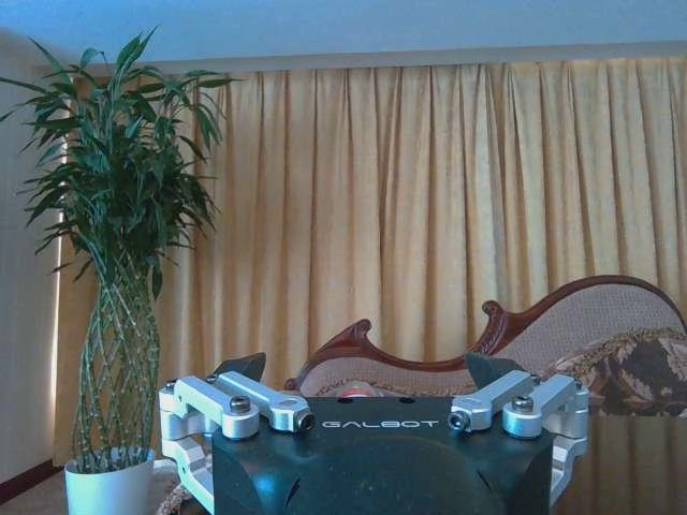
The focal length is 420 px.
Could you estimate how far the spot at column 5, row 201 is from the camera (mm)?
2138 mm.
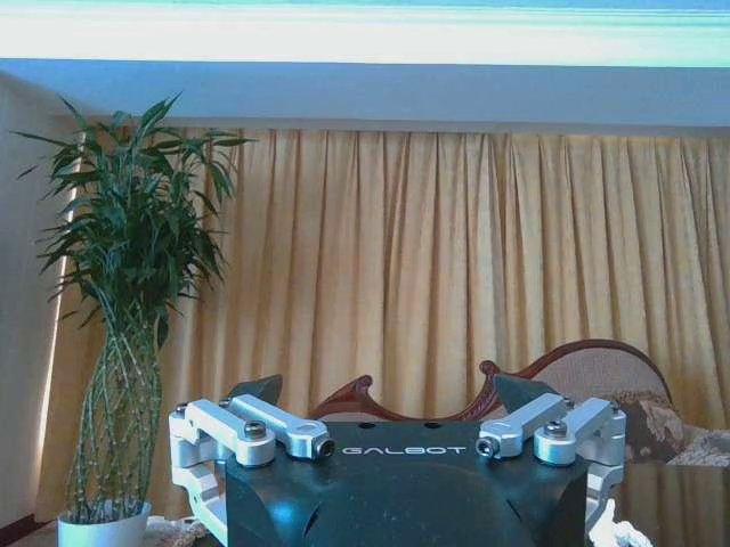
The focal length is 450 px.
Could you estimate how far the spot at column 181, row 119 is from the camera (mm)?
2598 mm.
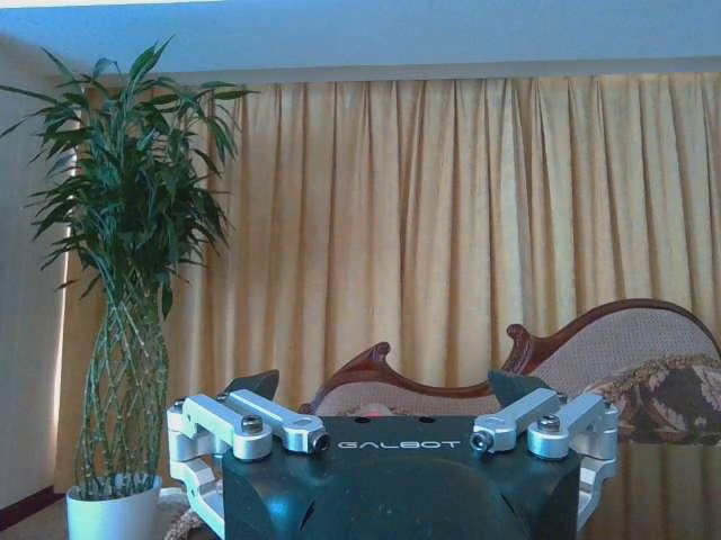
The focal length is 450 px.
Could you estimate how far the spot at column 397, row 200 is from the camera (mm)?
2442 mm.
